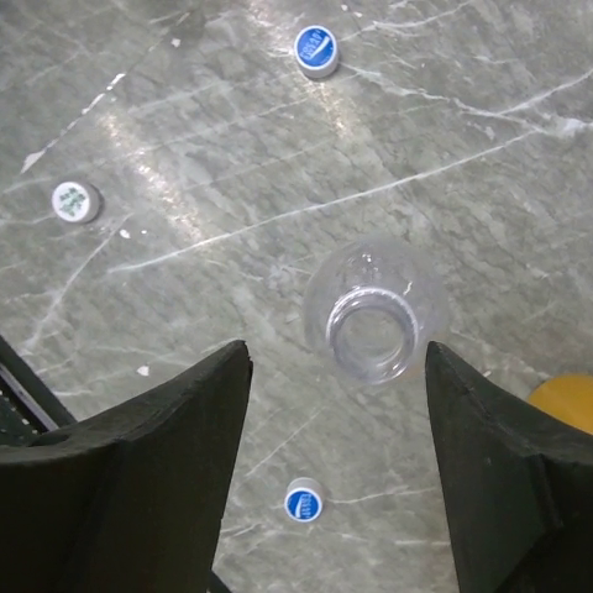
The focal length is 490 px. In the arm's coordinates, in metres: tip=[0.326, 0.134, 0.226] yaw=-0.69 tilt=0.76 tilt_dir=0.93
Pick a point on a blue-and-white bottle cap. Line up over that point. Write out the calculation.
Blue-and-white bottle cap: pixel (303, 505)
Spot straight below the gripper: (361, 284)
Gap right in the picture ≈ -0.044 m
Gap up in the picture ≈ -0.171 m
Picture right, in the arm's axes = (cos(yaw), sin(yaw)) = (cos(-0.69), sin(-0.69)) = (0.771, -0.637)
Picture up, in the arm's axes = (-sin(yaw), cos(yaw)) = (0.637, 0.771)
Move = gap right × picture right + gap up × picture up = -0.044 × (0.771, -0.637) + (-0.171) × (0.637, 0.771) = (-0.143, -0.104) m
Target = tip + move = (0.326, 0.134) + (-0.143, -0.104) = (0.183, 0.030) m
Distance to move = √((-0.143)² + (-0.104)²) = 0.177 m
Lined up already (within 0.02 m)? 0.177 ≥ 0.02, so no
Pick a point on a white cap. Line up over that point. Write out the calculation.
White cap: pixel (314, 46)
Spot straight below the gripper: (361, 284)
Gap right in the picture ≈ -0.030 m
Gap up in the picture ≈ 0.162 m
Picture right, in the arm's axes = (cos(yaw), sin(yaw)) = (cos(-0.69), sin(-0.69)) = (0.771, -0.637)
Picture up, in the arm's axes = (-sin(yaw), cos(yaw)) = (0.637, 0.771)
Move = gap right × picture right + gap up × picture up = -0.030 × (0.771, -0.637) + 0.162 × (0.637, 0.771) = (0.080, 0.144) m
Target = tip + move = (0.326, 0.134) + (0.080, 0.144) = (0.406, 0.278) m
Distance to move = √(0.080² + 0.144²) = 0.165 m
Lined up already (within 0.02 m)? 0.165 ≥ 0.02, so no
